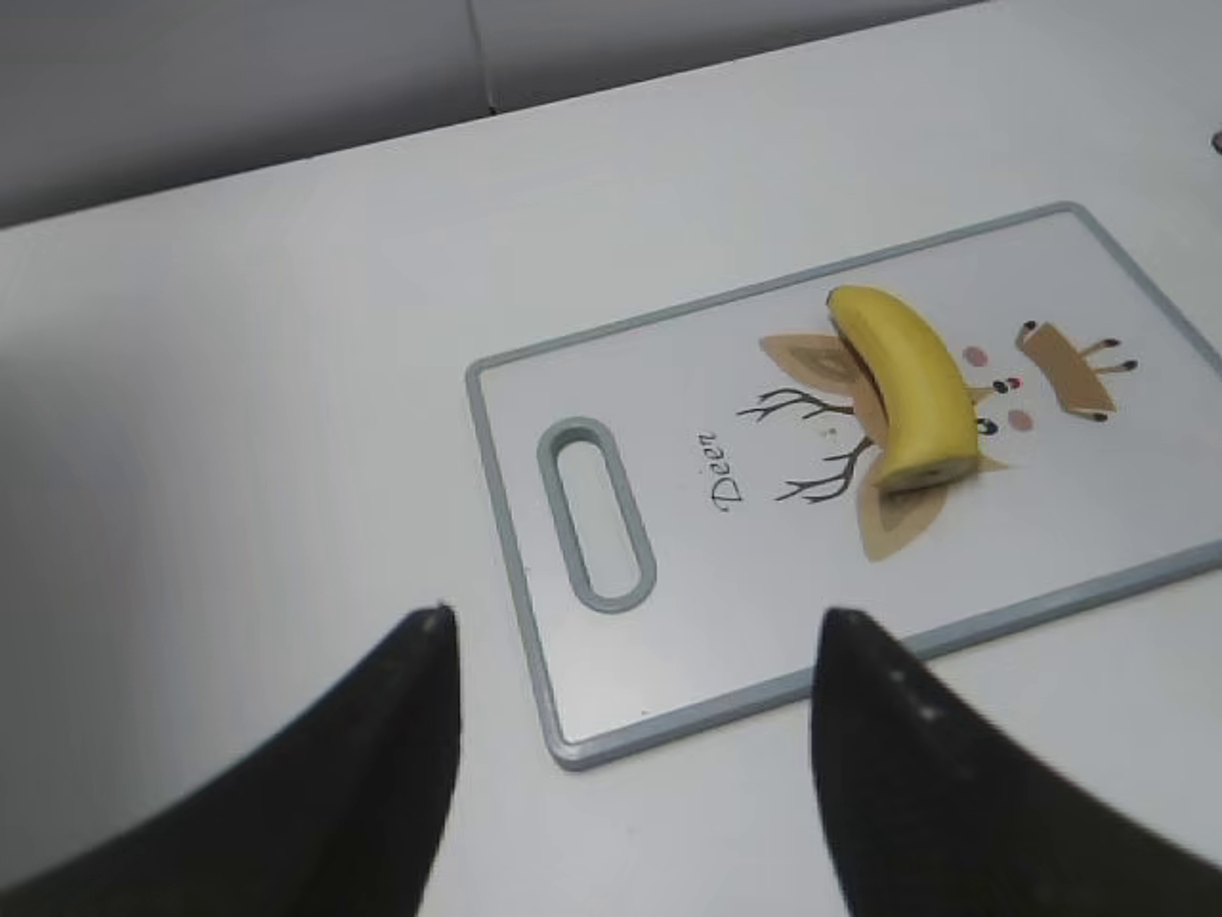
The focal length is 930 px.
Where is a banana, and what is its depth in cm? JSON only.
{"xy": [930, 449], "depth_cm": 41.3}
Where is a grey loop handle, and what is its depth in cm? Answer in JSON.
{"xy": [569, 430], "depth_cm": 46.5}
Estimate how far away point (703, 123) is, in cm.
60.9
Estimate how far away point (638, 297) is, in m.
0.521
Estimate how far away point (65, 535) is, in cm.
46.2
